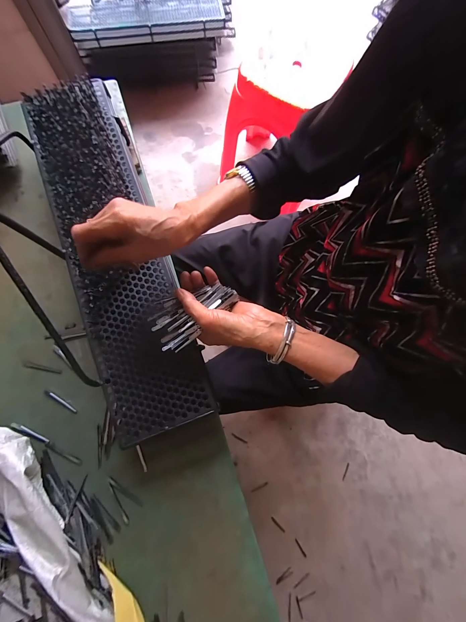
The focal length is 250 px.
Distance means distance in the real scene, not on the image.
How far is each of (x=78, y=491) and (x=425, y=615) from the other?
4.281 feet

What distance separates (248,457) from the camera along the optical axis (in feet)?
3.005

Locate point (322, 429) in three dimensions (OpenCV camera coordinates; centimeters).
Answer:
(36.0, 48.1, 100.1)

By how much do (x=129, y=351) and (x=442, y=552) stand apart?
138.8cm

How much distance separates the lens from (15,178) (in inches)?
19.03

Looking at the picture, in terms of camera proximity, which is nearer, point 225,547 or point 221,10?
point 225,547

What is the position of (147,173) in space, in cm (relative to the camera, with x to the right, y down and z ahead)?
(-39.9, -63.8, 115.1)

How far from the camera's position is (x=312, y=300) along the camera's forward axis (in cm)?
38.5

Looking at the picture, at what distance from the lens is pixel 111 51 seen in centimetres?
105.5

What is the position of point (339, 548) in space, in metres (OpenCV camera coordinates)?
(0.378, 0.841, 0.878)

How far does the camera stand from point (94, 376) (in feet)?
1.374

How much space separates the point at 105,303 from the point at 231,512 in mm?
376

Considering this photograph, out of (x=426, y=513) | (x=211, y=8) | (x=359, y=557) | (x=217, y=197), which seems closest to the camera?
(x=217, y=197)

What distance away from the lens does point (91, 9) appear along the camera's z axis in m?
0.992

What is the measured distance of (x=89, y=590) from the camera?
34.1 cm

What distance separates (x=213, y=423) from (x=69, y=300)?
0.351 metres

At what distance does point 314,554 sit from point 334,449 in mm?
351

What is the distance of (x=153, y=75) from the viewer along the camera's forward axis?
116.3 centimetres

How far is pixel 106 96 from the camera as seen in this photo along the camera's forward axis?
1.497 feet

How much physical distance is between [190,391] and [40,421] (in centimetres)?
25.8

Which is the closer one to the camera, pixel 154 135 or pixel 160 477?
pixel 160 477

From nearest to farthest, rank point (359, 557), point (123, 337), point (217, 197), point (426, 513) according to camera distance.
point (217, 197), point (123, 337), point (359, 557), point (426, 513)

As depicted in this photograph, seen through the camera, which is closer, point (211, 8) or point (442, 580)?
point (442, 580)
